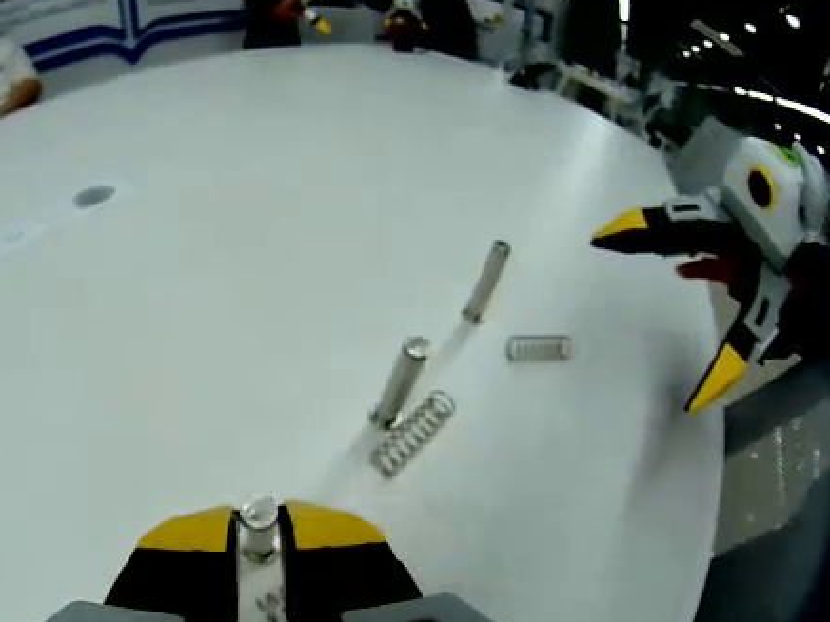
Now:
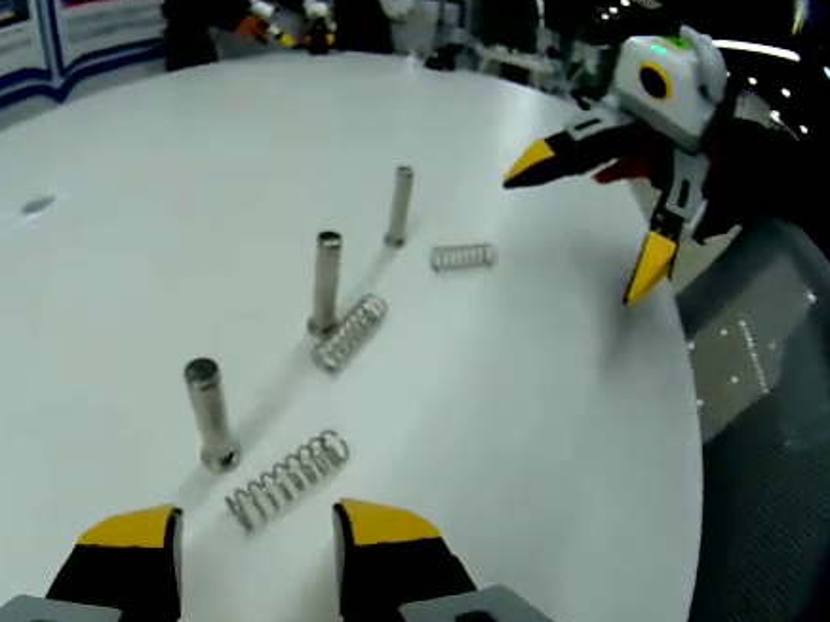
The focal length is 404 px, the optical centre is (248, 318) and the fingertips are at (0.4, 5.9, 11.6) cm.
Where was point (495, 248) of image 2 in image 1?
[572, 340]
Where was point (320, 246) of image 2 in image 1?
[404, 352]
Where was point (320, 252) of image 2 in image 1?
[403, 357]
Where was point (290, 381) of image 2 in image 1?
[342, 479]
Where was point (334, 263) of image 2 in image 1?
[416, 369]
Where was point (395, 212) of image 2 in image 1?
[479, 288]
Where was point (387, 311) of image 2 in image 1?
[454, 408]
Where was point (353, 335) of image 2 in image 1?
[416, 433]
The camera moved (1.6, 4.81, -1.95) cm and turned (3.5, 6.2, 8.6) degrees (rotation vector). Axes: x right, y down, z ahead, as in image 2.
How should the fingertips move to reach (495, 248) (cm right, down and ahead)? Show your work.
Same point in image 1: (572, 340)
Lens distortion: too large to triangulate
Depth by eye ≈ 25.5 cm
Right of the camera ≈ 18.2 cm
Down from the camera ≈ -5.2 cm
Offset = (right, down, depth) − fingertips = (18.2, -5.2, 25.5) − (0.4, 5.9, 11.6) = (17.8, -11.1, 13.9) cm
If I closed now, would that point be between the fingertips? no
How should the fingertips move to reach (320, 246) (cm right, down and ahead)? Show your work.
Same point in image 1: (404, 352)
Lens distortion: small
With the camera's turn undone = (404, 352) rotated by (-3.5, -6.2, -8.6) degrees = (361, 355)
Shift in y = 355 − 246 = 109 px
Pixels from centre = 355 − 318 = 37 px
Depth = (focal length × move down − pixels from centre × move ahead) ÷ shift = (404 × 4.81 − 37 × (-1.95)) ÷ 109 = (1943.24 − (-72.15)) ÷ 109 = 2015.39 ÷ 109 = 18.5 cm
Right of the camera ≈ 3.4 cm
Down from the camera ≈ -3.4 cm
Offset = (right, down, depth) − fingertips = (3.4, -3.4, 18.5) − (0.4, 5.9, 11.6) = (3.0, -9.3, 6.9) cm
If I closed now, would that point be between the fingertips? no
